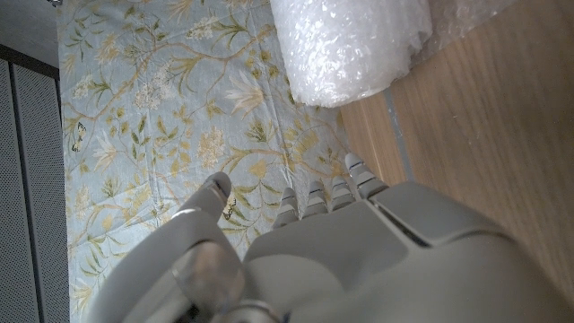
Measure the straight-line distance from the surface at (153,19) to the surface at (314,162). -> 63.6 cm
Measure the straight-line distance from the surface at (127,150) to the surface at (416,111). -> 64.7 cm
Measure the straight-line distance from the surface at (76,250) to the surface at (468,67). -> 86.6 cm
